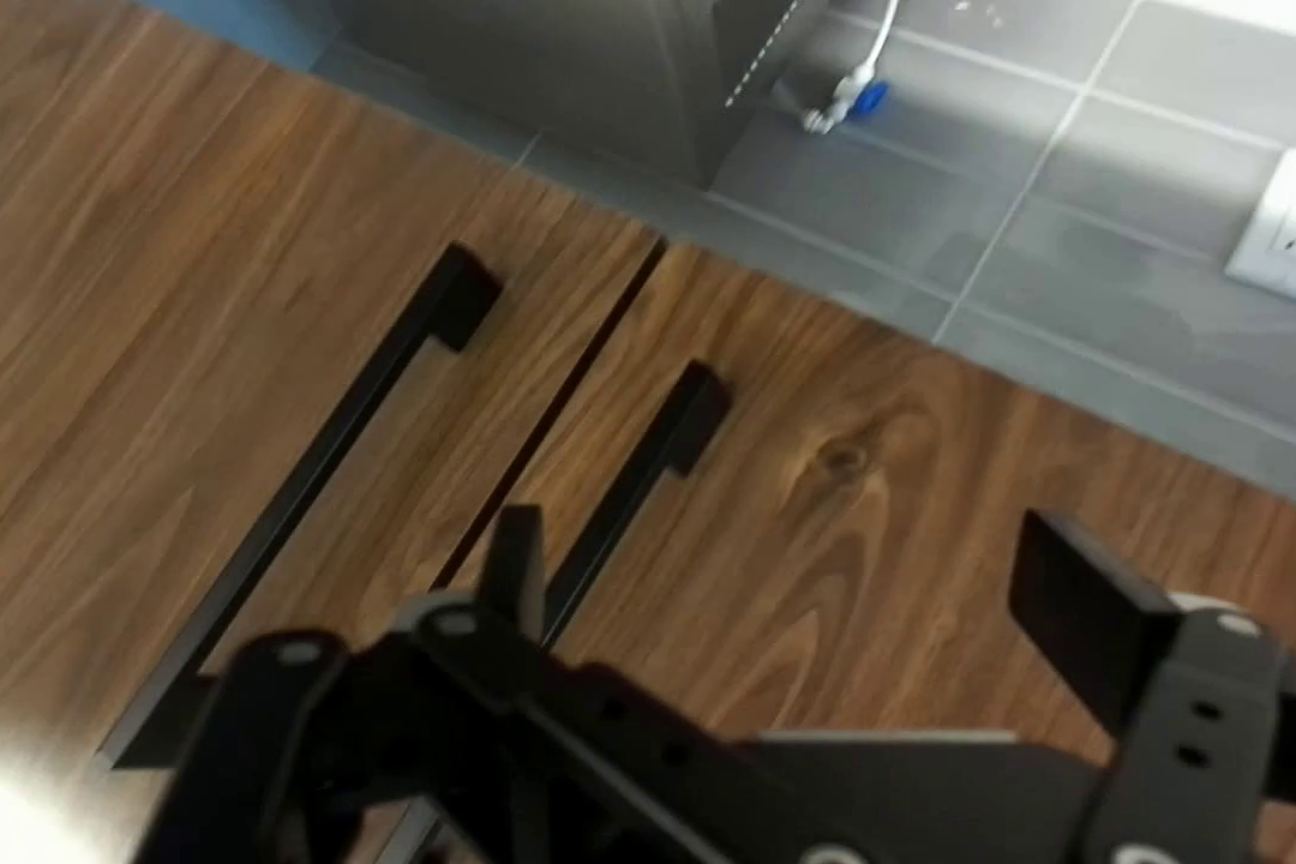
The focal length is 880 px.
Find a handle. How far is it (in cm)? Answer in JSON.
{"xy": [461, 289], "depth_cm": 32.7}
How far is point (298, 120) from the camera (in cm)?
40.6
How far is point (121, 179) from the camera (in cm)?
42.5
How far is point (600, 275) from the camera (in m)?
0.343
